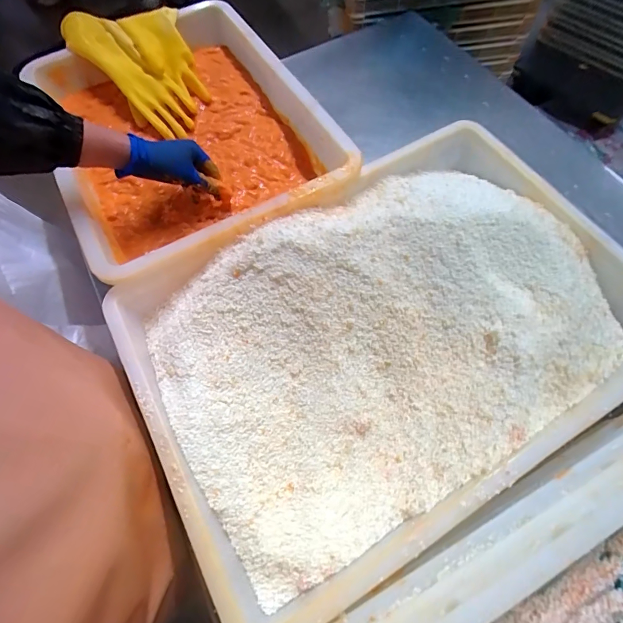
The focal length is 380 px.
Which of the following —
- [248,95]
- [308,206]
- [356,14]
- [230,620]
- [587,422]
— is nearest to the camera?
[230,620]

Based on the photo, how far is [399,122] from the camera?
87.7 cm

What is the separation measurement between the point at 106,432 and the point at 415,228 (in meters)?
0.403

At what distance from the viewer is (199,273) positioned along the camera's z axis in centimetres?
50.0

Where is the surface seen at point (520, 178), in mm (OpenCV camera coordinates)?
(288, -184, 519)

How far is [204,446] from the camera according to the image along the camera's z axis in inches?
16.05

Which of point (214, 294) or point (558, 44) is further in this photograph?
point (558, 44)

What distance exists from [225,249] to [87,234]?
0.583ft

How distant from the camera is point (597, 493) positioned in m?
0.304

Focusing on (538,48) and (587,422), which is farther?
(538,48)

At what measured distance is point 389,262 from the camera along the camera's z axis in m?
0.486

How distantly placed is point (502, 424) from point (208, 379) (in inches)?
12.92

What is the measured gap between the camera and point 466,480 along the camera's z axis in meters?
0.388

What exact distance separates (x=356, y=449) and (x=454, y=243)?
0.921 ft

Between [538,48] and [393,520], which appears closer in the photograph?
[393,520]

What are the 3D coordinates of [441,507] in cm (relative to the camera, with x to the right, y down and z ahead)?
(12.6, 19.0, 37.0)

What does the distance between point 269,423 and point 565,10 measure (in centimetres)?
195.5

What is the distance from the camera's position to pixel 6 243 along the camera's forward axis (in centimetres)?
65.6

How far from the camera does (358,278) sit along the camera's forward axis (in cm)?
47.8

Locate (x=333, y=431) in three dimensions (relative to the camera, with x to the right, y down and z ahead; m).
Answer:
(0.026, 0.146, 0.460)

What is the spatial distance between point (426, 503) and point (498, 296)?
24.7 centimetres

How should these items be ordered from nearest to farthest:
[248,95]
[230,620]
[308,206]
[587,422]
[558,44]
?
[230,620], [587,422], [308,206], [248,95], [558,44]

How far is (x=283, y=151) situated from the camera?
643 mm
